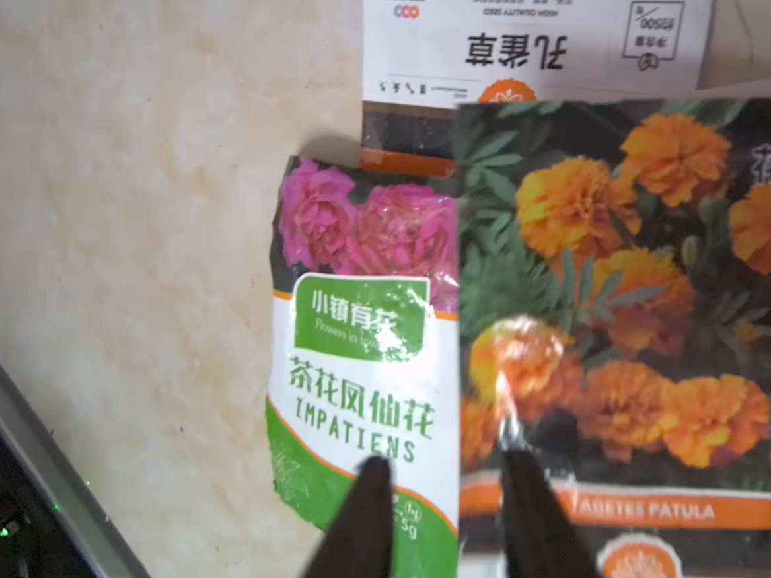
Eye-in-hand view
Operator: which direction should the robot hand go, and how much, to face the marigold packet near (675, 293) straight on
Use centimeters. Reply in plain English.
Robot: I'd say 6.7 centimeters to the right and 1.7 centimeters up.
